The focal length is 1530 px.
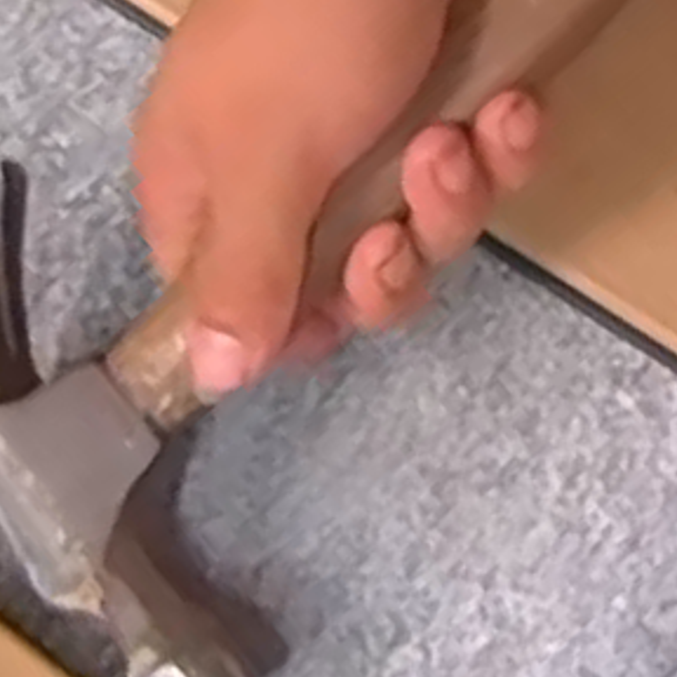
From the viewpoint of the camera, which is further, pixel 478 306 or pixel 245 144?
pixel 478 306

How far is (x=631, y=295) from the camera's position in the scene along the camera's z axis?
1.338 feet

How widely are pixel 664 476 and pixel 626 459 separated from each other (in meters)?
0.011

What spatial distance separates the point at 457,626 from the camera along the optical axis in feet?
1.323

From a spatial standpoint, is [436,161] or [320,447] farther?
[320,447]

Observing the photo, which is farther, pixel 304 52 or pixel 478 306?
pixel 478 306

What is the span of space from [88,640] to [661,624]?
0.484 feet

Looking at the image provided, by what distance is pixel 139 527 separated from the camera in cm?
38.4

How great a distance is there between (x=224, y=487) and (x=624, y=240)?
12.6 cm

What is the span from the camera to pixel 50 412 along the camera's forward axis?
38.7 centimetres

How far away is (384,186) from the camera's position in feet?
1.175

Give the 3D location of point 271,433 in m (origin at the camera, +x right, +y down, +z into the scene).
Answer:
(-0.018, 0.026, 0.423)

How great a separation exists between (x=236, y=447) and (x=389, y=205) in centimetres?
9.5

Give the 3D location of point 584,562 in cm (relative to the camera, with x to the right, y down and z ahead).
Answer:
(6.5, 5.9, 40.6)

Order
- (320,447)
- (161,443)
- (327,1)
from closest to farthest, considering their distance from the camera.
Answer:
1. (327,1)
2. (161,443)
3. (320,447)

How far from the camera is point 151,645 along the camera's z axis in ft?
1.239

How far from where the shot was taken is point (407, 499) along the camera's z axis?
1.360 ft

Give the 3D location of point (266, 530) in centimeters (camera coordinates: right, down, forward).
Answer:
(-1.9, 5.0, 41.4)

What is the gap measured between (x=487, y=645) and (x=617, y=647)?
3.3 centimetres

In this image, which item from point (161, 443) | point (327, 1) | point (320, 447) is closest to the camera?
point (327, 1)

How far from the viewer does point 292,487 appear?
418mm

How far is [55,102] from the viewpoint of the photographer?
457 mm

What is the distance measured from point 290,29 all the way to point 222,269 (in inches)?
2.25
